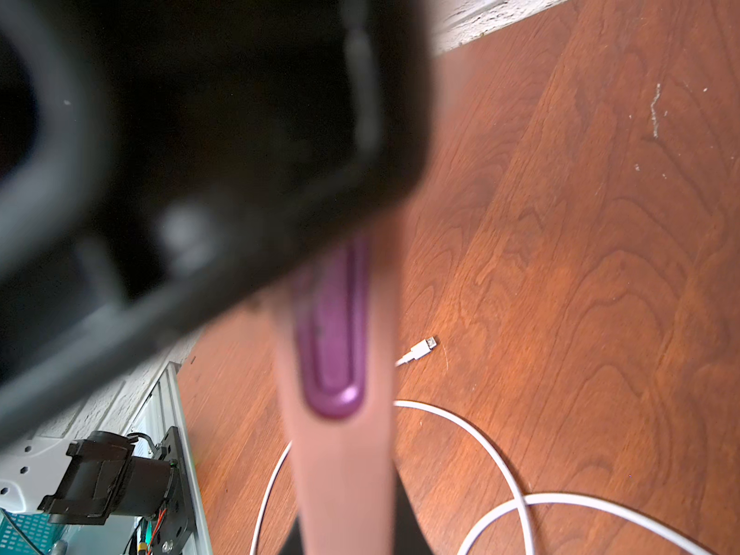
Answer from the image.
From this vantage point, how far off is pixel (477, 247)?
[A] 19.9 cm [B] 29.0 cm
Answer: B
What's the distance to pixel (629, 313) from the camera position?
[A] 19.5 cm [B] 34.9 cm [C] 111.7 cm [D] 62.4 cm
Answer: A
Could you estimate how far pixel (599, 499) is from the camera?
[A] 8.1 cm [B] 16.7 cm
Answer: B
